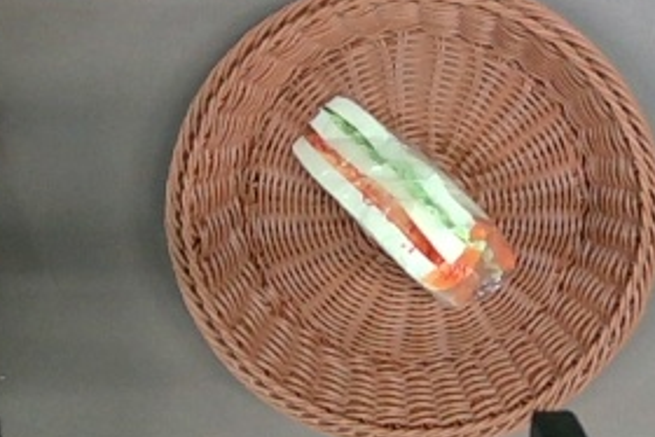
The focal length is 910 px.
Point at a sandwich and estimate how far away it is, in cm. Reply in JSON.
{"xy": [401, 197], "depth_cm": 48.7}
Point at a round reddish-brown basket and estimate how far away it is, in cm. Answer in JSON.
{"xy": [263, 328], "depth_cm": 57.5}
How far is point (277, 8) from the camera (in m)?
0.56
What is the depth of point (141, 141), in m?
0.59
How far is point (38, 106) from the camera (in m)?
0.58
